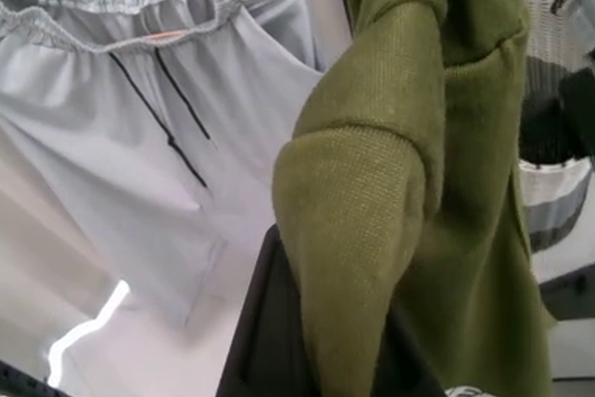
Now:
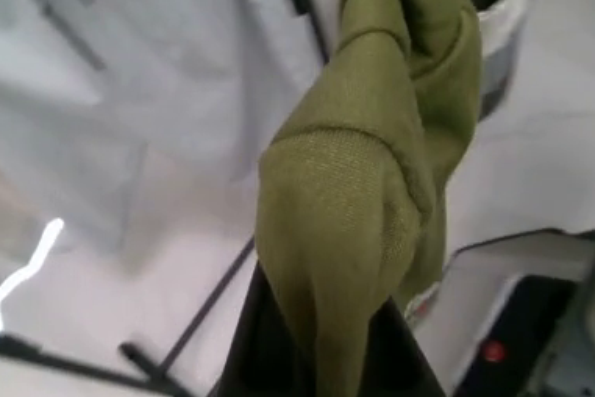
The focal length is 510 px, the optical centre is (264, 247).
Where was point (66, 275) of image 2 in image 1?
[127, 335]
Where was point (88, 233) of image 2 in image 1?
[160, 309]
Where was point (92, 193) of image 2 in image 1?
[172, 276]
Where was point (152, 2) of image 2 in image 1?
[259, 144]
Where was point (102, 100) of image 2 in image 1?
[198, 207]
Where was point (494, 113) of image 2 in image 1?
[560, 243]
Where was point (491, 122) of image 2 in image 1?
[556, 252]
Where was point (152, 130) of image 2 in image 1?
[237, 236]
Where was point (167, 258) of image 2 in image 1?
[224, 335]
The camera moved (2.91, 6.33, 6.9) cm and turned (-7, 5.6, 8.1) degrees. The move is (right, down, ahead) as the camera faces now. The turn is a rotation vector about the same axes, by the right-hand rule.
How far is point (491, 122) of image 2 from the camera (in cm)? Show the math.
In image 1: (556, 252)
Lens distortion: small
Without the rotation = (556, 252) rotated by (7, -5.6, -8.1) degrees = (490, 155)
Disparity in y = 155 − 122 = 33 px
Pixels from centre = 155 − 247 = -92 px
Depth = (focal length × move down − pixels from centre × move ahead) / disparity = (510 × 6.33 − (-92) × 6.9) / 33 = (3228.3 − (-634.8)) / 33 = 3863.1 / 33 = 117.1 cm
